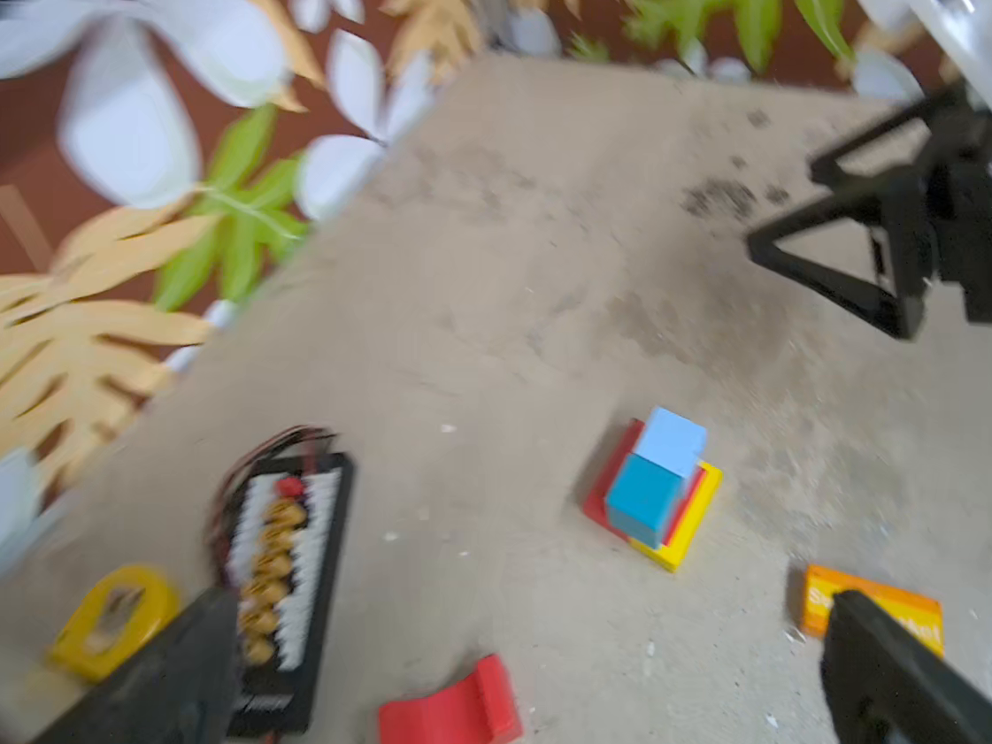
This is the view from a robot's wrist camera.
1. Which of the gripper's sides, right or left, faces the yellow block seen at (x=672, y=553) from the wrist camera's view? Return JSON.
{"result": "right"}
2. A scanner reads this picture one horizontal line at a time, beginning with the top line. Which of the yellow block seen at (x=672, y=553) or the red block seen at (x=442, y=730) does it reach first? Return JSON.
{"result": "the yellow block"}
3. Suppose the picture is spun 180°: on which side of the yellow block seen at (x=672, y=553) does the red block seen at (x=442, y=730) land, right or left? Return JSON.
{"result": "right"}
4. Discarding the one that sits higher in the picture, which of the red block seen at (x=442, y=730) or the light blue block seen at (x=643, y=498) is kept? Return JSON.
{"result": "the red block"}
5. If the image were rotated 180 degrees in its own plane, which side of the light blue block seen at (x=643, y=498) would the red block seen at (x=442, y=730) be on, right or left? Return JSON.
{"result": "right"}
